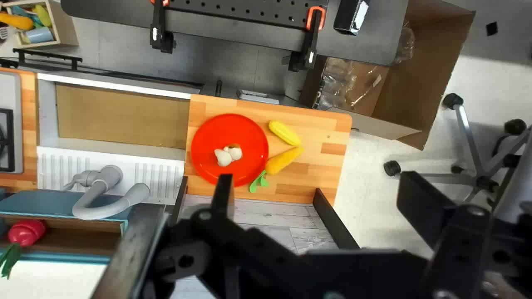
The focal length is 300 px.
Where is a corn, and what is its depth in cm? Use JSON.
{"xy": [285, 133], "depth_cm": 71.0}
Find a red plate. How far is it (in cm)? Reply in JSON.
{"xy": [230, 129], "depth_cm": 72.2}
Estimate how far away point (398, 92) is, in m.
1.19
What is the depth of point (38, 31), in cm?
102.1
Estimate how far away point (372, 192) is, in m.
1.40
